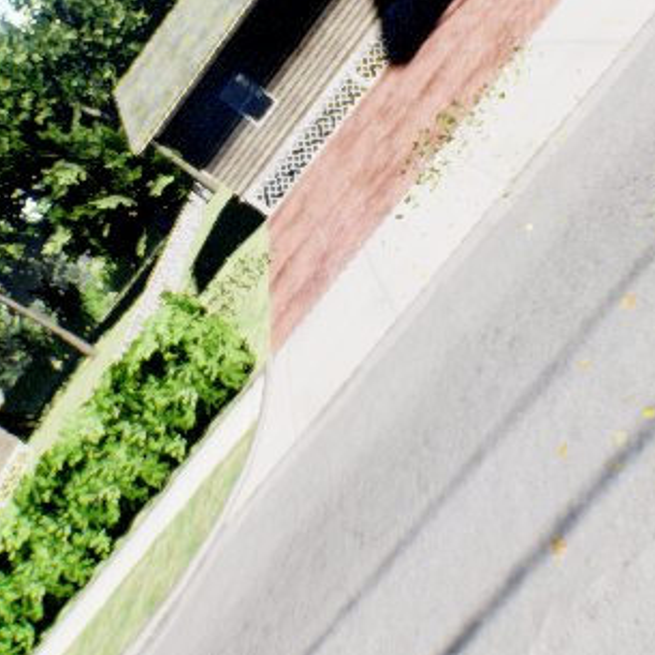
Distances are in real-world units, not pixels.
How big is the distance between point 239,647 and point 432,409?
315cm

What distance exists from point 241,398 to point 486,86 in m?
6.77

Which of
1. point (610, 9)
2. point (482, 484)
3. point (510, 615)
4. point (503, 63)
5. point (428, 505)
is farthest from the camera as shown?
point (503, 63)

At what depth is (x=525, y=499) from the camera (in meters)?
5.34

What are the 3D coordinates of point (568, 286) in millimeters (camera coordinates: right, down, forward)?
(2110, -423, 6233)

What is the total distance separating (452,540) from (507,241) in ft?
10.7

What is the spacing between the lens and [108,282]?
7068cm

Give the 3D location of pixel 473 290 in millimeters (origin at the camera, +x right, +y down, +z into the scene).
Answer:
(1569, -468, 7614)

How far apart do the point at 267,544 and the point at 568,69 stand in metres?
6.90

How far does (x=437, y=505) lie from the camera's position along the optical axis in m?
6.17

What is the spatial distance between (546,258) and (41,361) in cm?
7484

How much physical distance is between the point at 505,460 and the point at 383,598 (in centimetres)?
152

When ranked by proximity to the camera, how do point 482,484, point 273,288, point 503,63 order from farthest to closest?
point 273,288, point 503,63, point 482,484

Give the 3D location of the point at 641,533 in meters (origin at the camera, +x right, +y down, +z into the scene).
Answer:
(1.80, 1.12, 4.41)

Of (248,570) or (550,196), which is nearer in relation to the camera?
(550,196)

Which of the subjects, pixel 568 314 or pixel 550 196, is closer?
pixel 568 314

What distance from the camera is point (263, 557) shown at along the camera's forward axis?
330 inches

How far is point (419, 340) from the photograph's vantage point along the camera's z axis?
804 centimetres

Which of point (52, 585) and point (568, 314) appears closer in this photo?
point (568, 314)

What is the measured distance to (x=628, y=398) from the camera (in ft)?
16.4

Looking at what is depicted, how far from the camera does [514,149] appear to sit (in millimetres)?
8639

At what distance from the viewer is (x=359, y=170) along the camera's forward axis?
15.1 metres

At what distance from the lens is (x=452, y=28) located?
15.6 m
